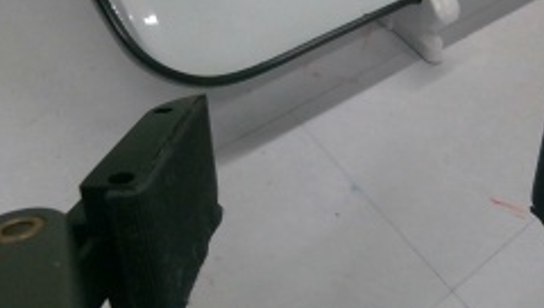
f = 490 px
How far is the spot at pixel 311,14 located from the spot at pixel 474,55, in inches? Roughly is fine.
4 in
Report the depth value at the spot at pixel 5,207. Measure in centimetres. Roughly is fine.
18 cm
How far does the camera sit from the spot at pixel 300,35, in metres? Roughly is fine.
0.18 m
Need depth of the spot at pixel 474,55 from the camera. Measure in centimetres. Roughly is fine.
22 cm
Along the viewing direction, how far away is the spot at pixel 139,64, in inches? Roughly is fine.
6 in
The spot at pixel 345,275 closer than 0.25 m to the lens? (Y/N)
Y
